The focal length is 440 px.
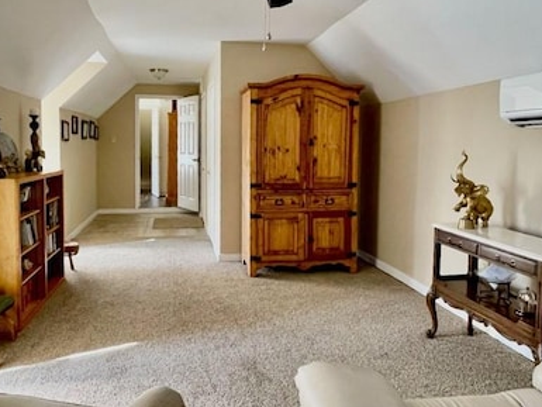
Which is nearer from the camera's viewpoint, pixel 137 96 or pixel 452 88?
pixel 452 88

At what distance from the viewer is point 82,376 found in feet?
8.27

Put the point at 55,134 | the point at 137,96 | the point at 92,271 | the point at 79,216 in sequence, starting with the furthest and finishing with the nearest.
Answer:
the point at 137,96 → the point at 79,216 → the point at 55,134 → the point at 92,271

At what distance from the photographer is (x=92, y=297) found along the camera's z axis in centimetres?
374

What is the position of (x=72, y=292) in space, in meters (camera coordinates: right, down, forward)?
(-1.73, 0.76, 3.86)

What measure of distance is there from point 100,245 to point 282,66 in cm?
314

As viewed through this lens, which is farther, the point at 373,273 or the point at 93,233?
the point at 93,233

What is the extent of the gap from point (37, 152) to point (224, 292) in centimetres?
206

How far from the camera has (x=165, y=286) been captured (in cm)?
406

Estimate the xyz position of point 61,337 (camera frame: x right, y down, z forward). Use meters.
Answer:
(-1.41, 0.89, 2.99)

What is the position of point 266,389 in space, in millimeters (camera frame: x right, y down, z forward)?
(-30, 972, 2448)

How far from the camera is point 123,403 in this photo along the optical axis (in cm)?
229

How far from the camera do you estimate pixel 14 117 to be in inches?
149

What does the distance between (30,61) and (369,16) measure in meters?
2.75

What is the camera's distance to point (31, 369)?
2575 millimetres

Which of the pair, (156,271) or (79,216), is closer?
(156,271)

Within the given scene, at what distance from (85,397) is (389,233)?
10.6 feet

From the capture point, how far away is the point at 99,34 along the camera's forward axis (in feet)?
13.5

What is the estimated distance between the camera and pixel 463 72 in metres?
3.26

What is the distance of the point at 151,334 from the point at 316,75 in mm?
2792

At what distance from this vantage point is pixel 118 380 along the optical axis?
2.49 m

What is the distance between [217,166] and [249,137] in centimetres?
85

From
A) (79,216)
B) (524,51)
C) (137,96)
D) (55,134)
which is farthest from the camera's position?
(137,96)
